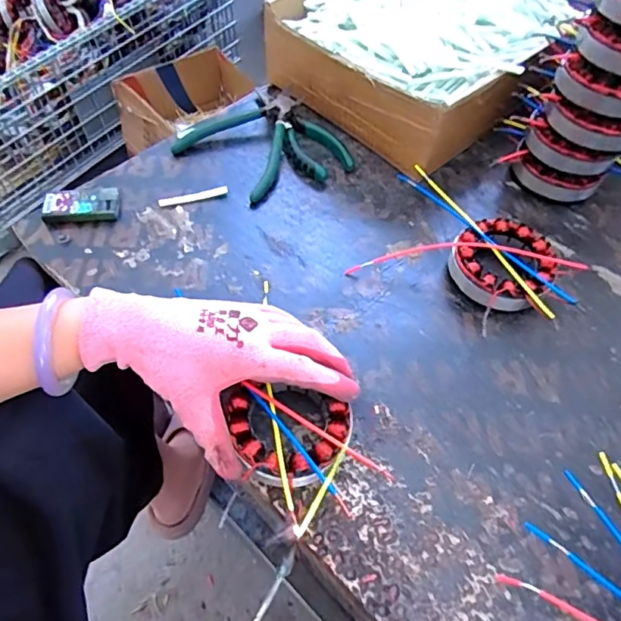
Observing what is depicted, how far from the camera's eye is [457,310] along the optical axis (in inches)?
18.27

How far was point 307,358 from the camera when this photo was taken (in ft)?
1.167

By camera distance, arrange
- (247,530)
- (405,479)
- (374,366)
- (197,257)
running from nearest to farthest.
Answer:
1. (405,479)
2. (374,366)
3. (197,257)
4. (247,530)

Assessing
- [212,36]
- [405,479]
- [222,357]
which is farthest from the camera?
[212,36]

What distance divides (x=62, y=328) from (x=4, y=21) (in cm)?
116.3

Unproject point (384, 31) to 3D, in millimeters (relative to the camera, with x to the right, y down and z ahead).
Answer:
(74, -281, 535)

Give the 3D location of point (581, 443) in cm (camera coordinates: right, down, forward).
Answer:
(20.2, 9.9, 40.0)

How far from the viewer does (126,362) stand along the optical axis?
33.0cm

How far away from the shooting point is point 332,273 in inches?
18.83

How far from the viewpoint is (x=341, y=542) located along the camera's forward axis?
13.81 inches

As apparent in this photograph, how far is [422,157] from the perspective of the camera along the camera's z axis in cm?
52.1

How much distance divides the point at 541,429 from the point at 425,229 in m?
0.206

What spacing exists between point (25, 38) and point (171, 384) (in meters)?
1.089

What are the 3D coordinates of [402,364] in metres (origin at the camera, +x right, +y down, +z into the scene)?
(0.074, 0.044, 0.431)

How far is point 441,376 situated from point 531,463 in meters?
0.089

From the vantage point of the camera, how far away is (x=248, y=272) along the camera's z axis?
47.1 centimetres

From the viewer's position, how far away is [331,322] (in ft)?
1.468

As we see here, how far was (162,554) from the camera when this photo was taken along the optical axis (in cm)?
85.3

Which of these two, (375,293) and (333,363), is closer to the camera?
(333,363)

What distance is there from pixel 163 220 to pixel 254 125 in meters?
0.160

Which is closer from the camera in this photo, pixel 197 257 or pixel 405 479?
pixel 405 479

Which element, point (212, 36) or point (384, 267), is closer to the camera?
point (384, 267)
